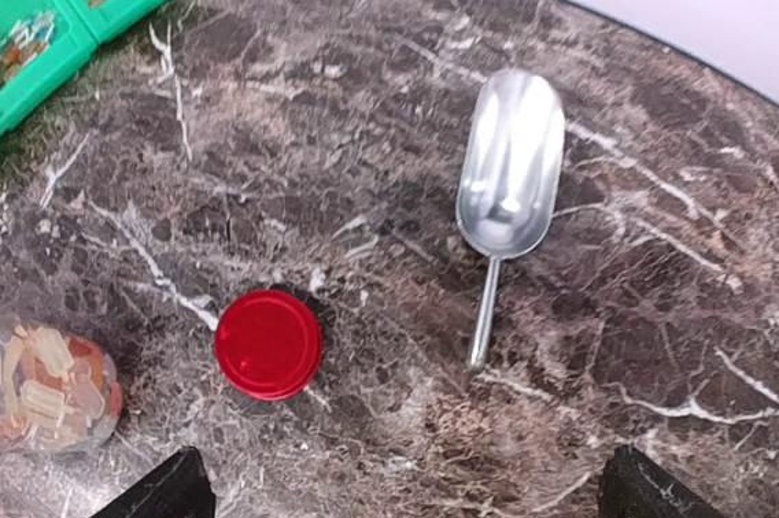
Prompt: Figure out the distance from the fingertips to the red lid.
Response: roughly 0.182 meters

Prompt: you're the gripper. is the silver metal scoop less than 0.09 meters from your fingertips? Reply YES or NO.
Response: NO

